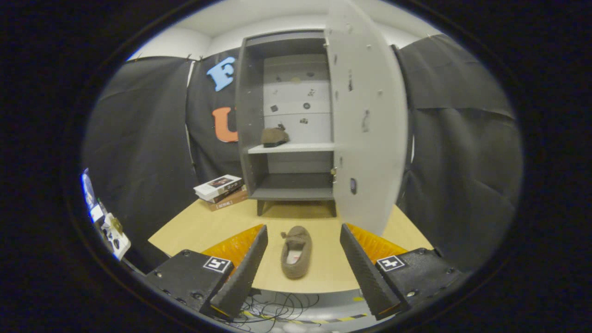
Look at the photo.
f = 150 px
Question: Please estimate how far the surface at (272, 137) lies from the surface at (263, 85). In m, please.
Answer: My estimate is 0.356 m.

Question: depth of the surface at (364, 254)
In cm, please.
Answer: The surface at (364, 254) sits about 7.9 cm away.

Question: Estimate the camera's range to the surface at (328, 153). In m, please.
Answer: It's 0.787 m away.

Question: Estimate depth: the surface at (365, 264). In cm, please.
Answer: Roughly 6.7 cm.

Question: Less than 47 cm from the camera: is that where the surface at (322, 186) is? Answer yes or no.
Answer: no

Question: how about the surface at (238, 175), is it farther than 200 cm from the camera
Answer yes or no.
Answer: no

